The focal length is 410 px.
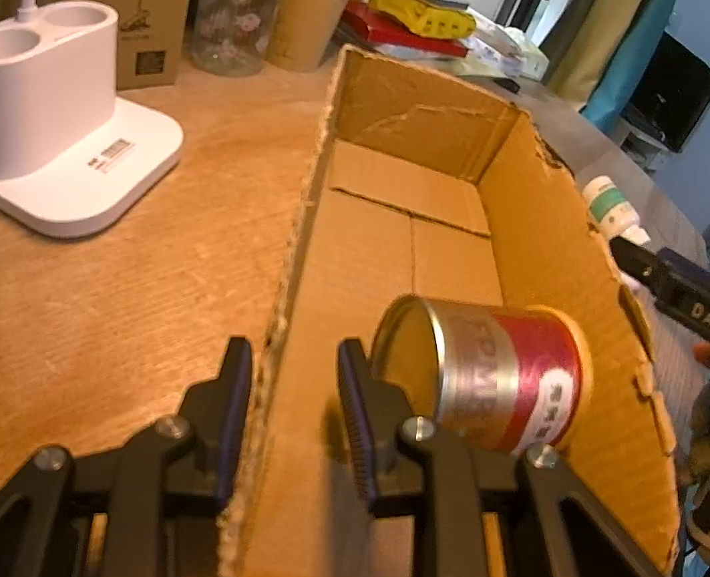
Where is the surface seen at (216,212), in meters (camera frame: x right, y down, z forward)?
(-0.066, -0.036, 0.186)

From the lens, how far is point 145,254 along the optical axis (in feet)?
0.511

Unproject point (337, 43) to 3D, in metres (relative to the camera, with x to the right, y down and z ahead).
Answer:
(-0.011, -0.278, 0.409)

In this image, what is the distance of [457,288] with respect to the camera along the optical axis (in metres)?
0.211

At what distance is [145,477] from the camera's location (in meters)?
0.062

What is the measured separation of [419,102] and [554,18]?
117.2 centimetres

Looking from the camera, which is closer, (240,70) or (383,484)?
(383,484)

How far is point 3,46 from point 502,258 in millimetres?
284

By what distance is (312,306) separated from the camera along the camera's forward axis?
6.76 inches

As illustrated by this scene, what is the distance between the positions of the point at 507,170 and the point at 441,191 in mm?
45

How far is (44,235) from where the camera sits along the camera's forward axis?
0.138 meters

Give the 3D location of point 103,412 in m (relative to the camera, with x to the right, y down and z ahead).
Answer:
(-0.080, 0.043, 0.112)

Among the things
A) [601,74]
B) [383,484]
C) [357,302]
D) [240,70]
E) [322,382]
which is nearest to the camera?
[383,484]

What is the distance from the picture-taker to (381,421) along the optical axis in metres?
0.089

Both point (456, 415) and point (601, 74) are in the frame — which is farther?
point (601, 74)

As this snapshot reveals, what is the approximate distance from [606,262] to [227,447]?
15.7 cm

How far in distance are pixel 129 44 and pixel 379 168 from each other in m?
0.185

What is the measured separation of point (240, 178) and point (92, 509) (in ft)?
0.590

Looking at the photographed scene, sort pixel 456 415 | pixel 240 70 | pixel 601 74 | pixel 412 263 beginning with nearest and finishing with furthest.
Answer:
pixel 456 415, pixel 412 263, pixel 240 70, pixel 601 74

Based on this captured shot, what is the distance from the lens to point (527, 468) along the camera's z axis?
0.072m

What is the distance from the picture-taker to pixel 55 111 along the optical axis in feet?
0.439

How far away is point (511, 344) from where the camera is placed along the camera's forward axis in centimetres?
11.9
